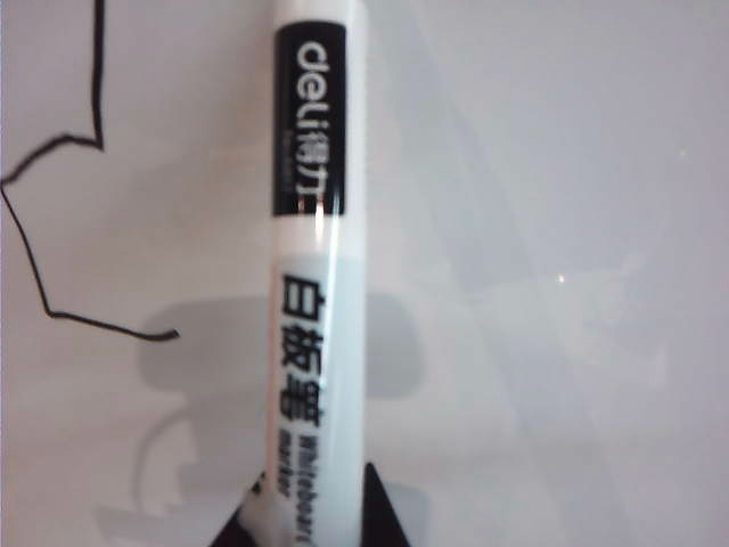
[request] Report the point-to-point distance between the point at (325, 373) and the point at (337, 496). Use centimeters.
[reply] 1.9 cm.
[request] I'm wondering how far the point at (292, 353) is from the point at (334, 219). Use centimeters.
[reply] 2.1 cm.
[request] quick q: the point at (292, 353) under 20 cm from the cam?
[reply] Yes.
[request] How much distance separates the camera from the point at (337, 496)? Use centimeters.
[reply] 7.9 cm.
